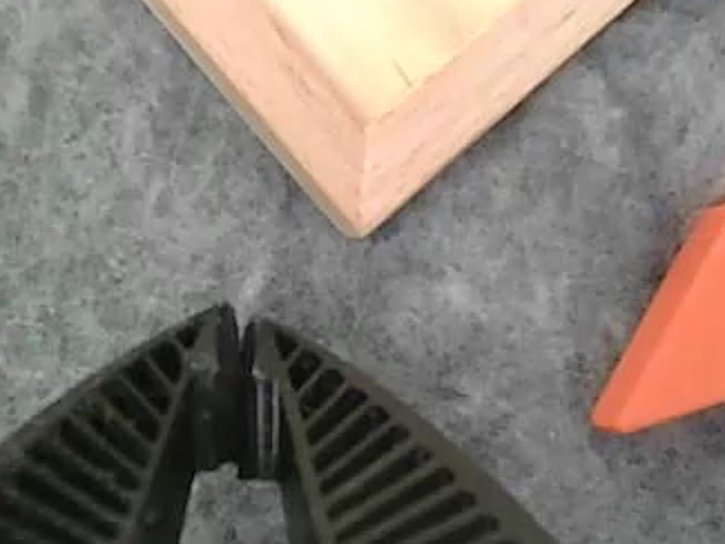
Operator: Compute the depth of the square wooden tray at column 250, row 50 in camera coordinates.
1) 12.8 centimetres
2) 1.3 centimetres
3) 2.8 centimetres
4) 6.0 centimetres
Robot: 1) 12.8 centimetres
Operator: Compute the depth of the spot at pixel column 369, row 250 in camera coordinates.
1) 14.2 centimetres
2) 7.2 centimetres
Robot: 1) 14.2 centimetres
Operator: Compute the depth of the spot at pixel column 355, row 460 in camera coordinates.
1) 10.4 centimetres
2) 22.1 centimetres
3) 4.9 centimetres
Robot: 1) 10.4 centimetres
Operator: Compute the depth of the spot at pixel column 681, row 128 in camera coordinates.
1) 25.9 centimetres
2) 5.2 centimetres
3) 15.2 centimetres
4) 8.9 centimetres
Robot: 3) 15.2 centimetres
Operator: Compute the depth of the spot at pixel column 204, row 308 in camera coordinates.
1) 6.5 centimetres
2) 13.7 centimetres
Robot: 2) 13.7 centimetres
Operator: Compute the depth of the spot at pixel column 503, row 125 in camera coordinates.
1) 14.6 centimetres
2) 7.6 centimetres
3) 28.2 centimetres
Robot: 1) 14.6 centimetres
